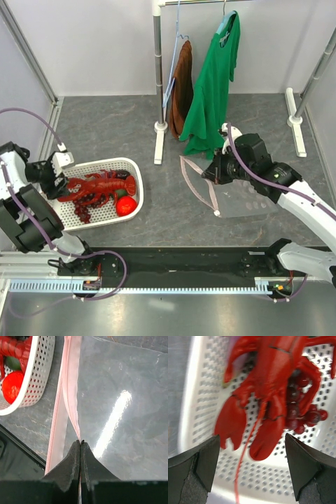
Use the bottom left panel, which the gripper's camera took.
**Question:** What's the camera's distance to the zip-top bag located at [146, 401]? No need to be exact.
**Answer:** Approximately 32 cm.

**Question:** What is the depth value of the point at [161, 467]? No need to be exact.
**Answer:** The point at [161, 467] sits about 31 cm away.

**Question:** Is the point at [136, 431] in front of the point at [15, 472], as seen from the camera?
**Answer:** yes

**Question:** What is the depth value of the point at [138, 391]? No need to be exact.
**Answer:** It's roughly 32 cm from the lens.

